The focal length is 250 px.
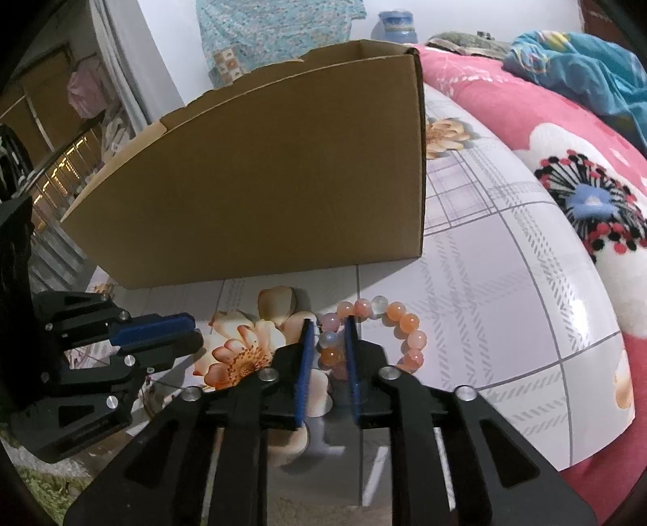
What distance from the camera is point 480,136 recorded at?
180 mm

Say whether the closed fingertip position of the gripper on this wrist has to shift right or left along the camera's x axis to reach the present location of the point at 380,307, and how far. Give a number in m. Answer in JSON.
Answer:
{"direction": "right", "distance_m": 0.026}

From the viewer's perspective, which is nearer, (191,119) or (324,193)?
(191,119)

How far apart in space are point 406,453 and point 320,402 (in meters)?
0.074

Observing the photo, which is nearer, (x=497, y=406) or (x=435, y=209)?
(x=497, y=406)

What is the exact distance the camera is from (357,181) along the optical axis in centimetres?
10.1

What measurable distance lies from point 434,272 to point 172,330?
0.158 metres

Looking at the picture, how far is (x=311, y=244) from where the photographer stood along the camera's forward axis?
137mm

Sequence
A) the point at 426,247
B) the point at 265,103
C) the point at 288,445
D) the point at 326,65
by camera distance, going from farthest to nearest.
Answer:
the point at 326,65, the point at 426,247, the point at 288,445, the point at 265,103

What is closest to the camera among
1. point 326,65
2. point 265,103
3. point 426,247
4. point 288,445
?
point 265,103

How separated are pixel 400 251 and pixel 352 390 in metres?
0.088

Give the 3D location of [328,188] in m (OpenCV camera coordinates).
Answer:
(-0.001, -0.034, 0.104)

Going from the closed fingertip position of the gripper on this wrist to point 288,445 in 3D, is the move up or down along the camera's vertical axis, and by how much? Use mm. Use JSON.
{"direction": "down", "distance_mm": 51}

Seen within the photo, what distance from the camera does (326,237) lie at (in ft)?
0.431

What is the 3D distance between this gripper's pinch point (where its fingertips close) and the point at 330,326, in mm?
5

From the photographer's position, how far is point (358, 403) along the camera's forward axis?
0.219 feet

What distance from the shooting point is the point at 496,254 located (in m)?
0.118

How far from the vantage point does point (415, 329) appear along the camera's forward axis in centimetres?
11.7

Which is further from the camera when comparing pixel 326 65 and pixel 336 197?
pixel 326 65

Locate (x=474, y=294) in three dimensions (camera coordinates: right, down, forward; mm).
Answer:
(75, 14, 114)

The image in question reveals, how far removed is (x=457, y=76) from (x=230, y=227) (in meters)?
0.427

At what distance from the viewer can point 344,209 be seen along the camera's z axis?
0.373 ft

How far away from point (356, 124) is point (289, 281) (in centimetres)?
10.7

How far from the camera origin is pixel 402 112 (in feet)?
0.240

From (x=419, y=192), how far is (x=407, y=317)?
2.42 inches

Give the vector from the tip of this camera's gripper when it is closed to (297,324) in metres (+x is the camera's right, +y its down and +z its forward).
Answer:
(-0.020, -0.004, 0.010)

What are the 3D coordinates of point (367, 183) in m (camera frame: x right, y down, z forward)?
(0.016, -0.035, 0.101)
